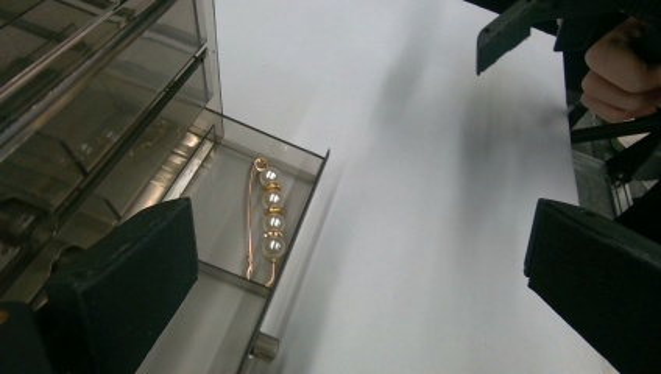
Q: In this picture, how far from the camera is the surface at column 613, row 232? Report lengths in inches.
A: around 3 inches
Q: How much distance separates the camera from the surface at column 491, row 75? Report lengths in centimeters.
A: around 30 centimeters
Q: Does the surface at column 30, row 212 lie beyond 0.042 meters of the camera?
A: yes
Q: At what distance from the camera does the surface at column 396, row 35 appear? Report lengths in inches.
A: around 12 inches
